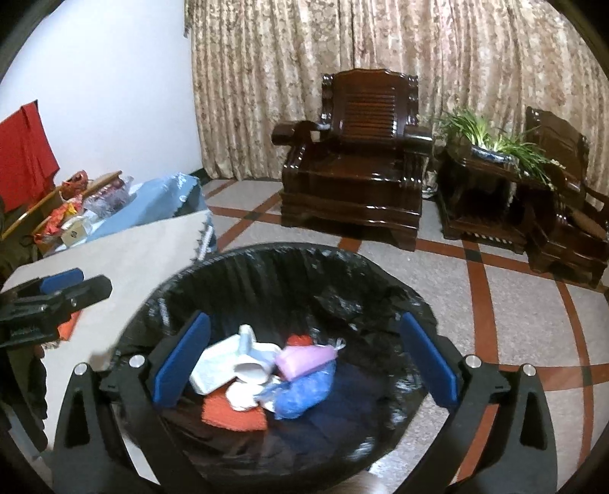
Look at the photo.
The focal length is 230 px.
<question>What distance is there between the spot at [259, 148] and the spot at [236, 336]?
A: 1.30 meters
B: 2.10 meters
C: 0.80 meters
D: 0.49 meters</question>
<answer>B</answer>
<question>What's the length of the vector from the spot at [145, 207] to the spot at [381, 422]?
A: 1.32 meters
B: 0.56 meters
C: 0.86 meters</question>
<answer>C</answer>
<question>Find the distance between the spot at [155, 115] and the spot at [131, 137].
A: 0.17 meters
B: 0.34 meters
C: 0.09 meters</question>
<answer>B</answer>
